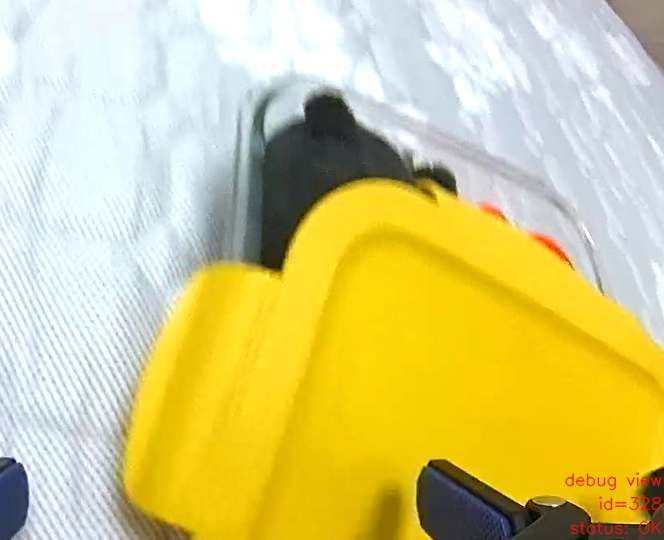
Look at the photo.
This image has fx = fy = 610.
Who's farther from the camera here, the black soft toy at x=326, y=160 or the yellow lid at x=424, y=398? the black soft toy
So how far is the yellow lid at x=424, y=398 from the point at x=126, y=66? about 205 mm
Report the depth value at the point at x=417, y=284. about 161 mm
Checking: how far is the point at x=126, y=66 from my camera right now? about 264 mm
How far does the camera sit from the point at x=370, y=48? about 392 mm
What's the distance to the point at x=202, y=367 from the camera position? about 139 mm
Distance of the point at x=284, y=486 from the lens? about 139 mm
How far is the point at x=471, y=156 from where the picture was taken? about 378 mm
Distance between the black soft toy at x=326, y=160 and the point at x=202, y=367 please about 88 mm
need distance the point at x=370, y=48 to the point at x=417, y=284 about 275 mm
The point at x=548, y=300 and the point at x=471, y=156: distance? about 217 mm
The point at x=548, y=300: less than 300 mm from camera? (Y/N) Y
